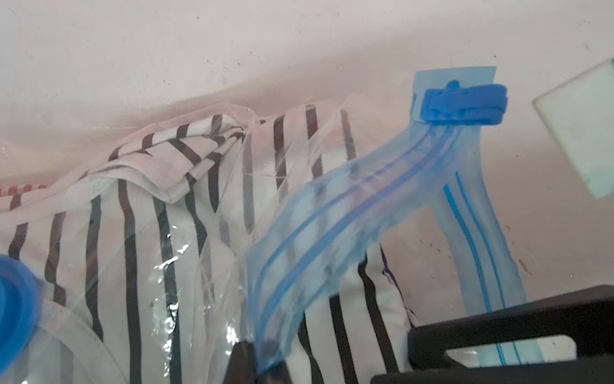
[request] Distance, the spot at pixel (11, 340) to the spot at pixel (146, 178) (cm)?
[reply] 9.9
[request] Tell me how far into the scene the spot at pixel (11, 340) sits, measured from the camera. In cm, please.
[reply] 17.3
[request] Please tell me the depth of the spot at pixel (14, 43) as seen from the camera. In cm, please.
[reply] 25.4
